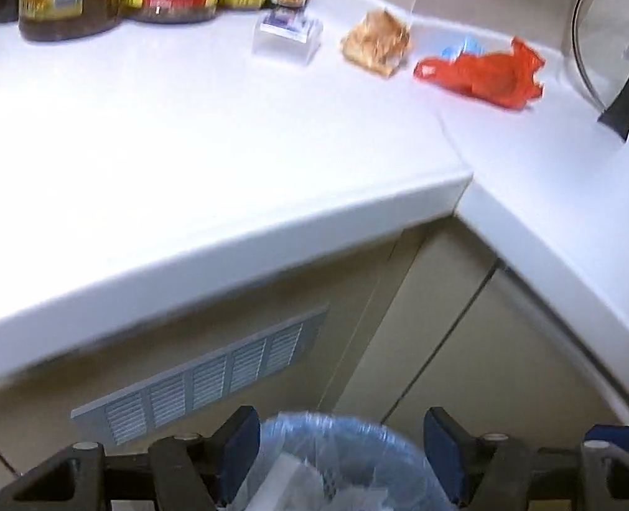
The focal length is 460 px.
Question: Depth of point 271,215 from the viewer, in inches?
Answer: approx. 9.8 inches

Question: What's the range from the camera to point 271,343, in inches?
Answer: approx. 15.3 inches

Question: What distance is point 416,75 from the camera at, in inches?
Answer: approx. 18.8 inches

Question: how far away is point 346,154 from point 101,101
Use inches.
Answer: approx. 7.3 inches

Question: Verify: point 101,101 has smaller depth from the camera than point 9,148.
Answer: no

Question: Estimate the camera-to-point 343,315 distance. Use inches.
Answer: approx. 17.2 inches

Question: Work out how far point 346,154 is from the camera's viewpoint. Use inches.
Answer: approx. 12.4 inches

